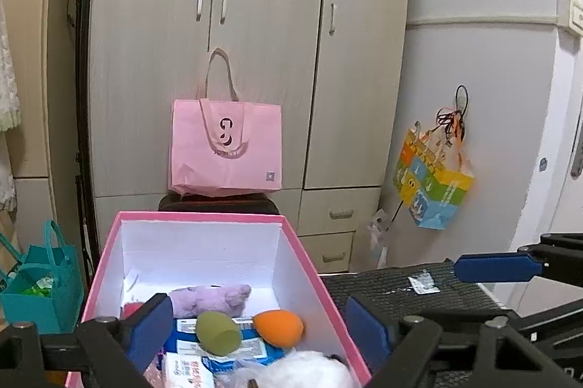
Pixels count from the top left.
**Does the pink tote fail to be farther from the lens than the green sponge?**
no

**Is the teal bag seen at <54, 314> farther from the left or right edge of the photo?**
right

